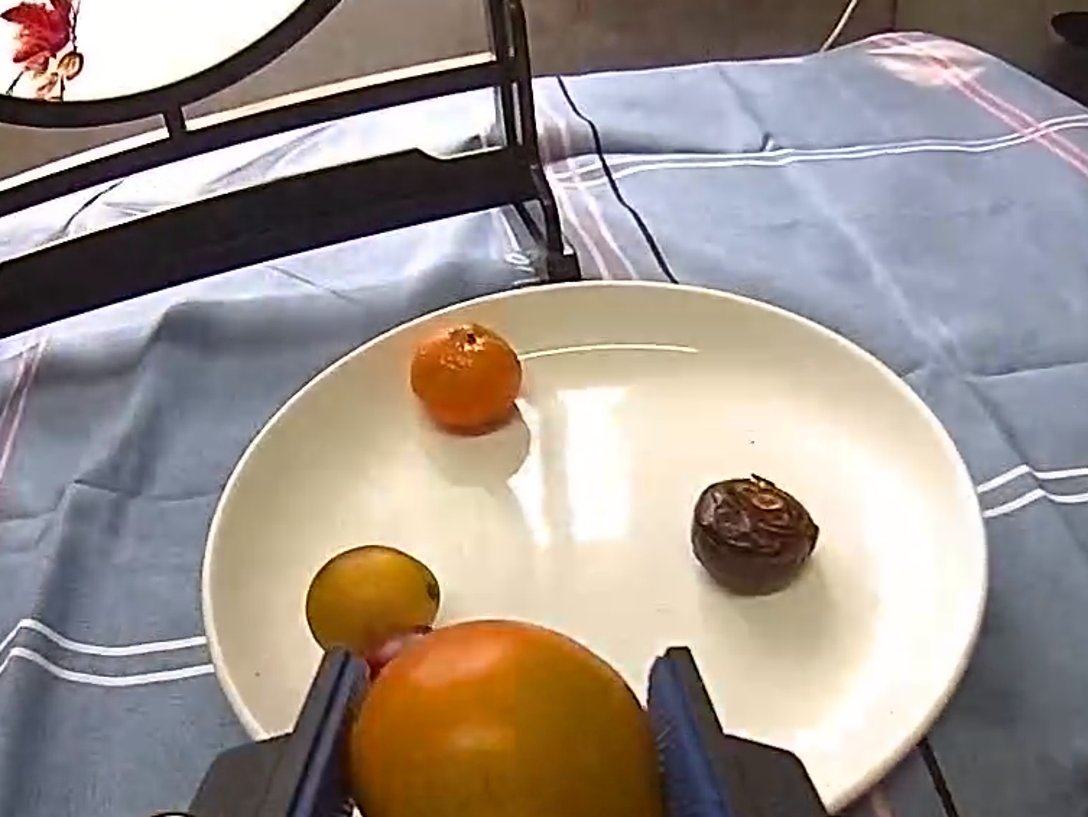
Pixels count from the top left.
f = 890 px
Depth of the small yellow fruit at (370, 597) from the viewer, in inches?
Its depth is about 10 inches.
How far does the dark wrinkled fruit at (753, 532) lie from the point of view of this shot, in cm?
It's 27 centimeters away.
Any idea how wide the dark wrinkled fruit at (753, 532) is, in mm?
Around 41 millimeters across.
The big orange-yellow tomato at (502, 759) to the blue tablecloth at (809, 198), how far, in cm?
About 47 centimeters apart.
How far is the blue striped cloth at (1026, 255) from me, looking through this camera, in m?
It's 0.42 meters away.
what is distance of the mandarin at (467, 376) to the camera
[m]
Maybe 0.34 meters.
